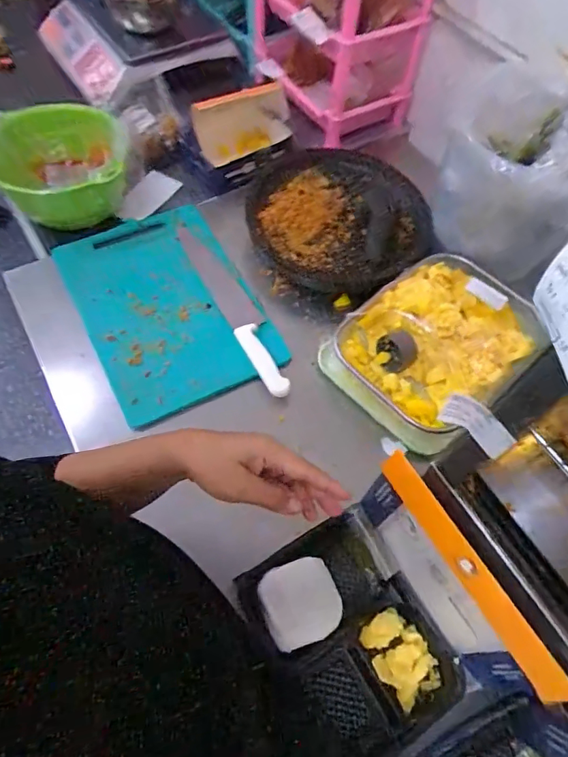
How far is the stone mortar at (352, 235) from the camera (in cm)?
81.0
